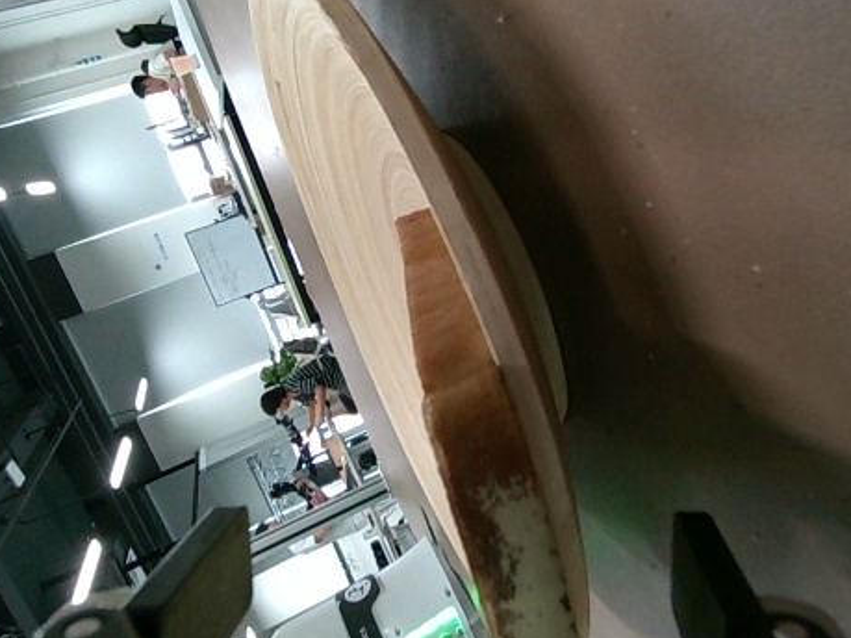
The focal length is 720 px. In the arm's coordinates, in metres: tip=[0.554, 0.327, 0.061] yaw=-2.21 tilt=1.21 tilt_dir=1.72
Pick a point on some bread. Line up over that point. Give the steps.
Bread: at (484, 522)
Where the gripper would land: (685, 409)
Error right in the image ≈ 0.008 m (measured parallel to the ground, though from here the point appears left of the landing spot)
Error up in the image ≈ 0.018 m (measured parallel to the ground, though from here the point appears below the landing spot)
Image right, in the arm's axes = (cos(yaw), sin(yaw)) = (cos(-2.21), sin(-2.21)) = (-0.597, -0.803)
Image up, in the arm's axes = (-sin(yaw), cos(yaw)) = (0.803, -0.597)
Move = error right × image right + error up × image up = 0.008 × (-0.597, -0.803) + 0.018 × (0.803, -0.597) = (0.010, -0.017) m
Target = tip + move = (0.554, 0.327) + (0.010, -0.017) = (0.564, 0.310) m
Length of the move = √(0.010² + (-0.017)²) = 0.01972 m
Lined up before the move (within 0.02 m)? 0.01972 < 0.02, so yes
